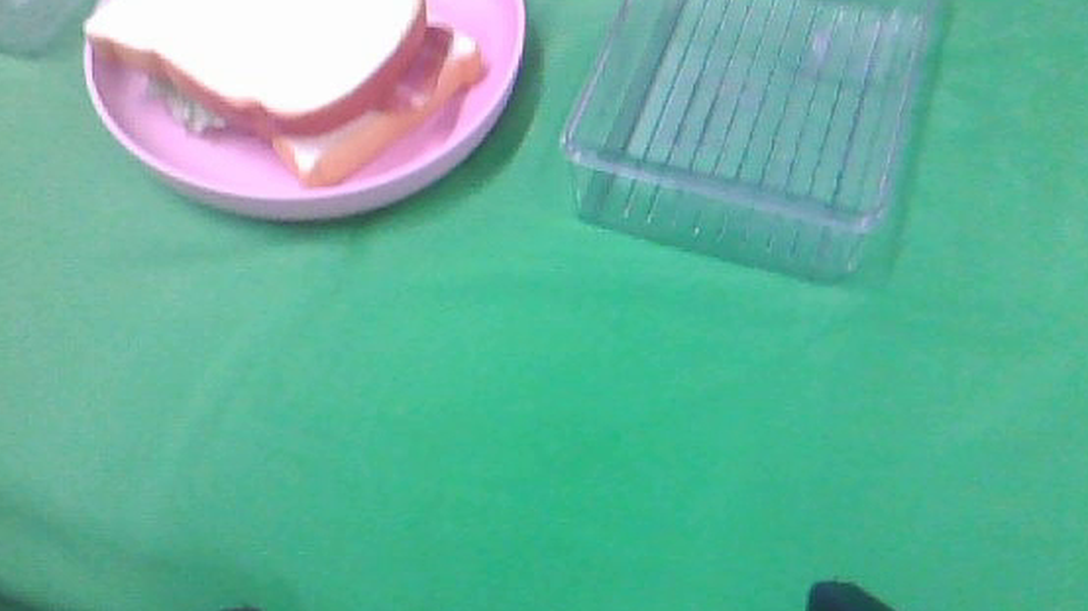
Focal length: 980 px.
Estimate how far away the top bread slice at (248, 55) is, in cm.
44.6
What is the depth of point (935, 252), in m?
0.43
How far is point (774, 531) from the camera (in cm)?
36.7
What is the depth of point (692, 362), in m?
0.40
